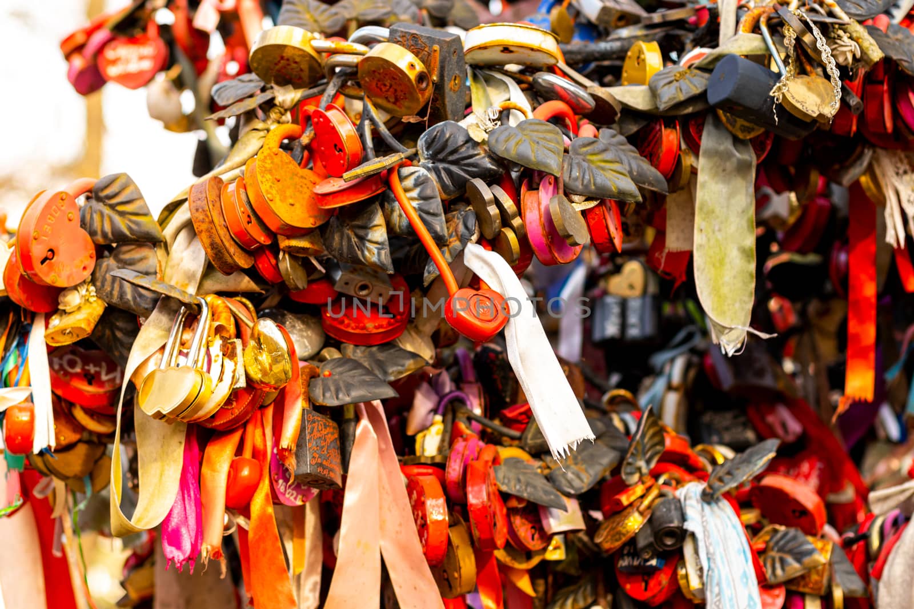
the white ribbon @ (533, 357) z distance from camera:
1052 millimeters
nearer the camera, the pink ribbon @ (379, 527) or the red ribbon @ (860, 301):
The pink ribbon
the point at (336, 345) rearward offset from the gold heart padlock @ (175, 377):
167 millimeters
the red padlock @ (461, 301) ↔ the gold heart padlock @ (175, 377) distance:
203 millimeters
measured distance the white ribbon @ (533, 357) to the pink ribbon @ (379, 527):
189 millimeters
